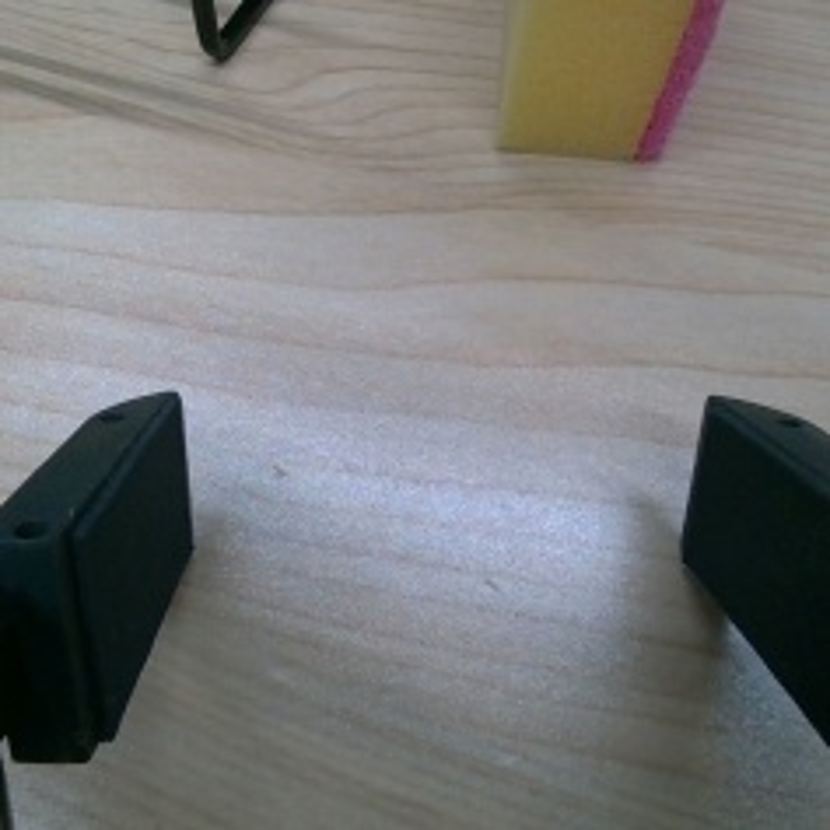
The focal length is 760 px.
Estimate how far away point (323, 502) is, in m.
0.110
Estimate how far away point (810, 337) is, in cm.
12.3
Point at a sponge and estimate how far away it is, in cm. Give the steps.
Pixel: (597, 68)
Edges: (506, 80), (691, 80)
Apparent size = 691 - 506 = 185 px
Real size: about 3.0 cm
Distance from the camera = focal length * real size / apparent size = 760 * 3.0 / 185 = 12.3 cm
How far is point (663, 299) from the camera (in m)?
0.127
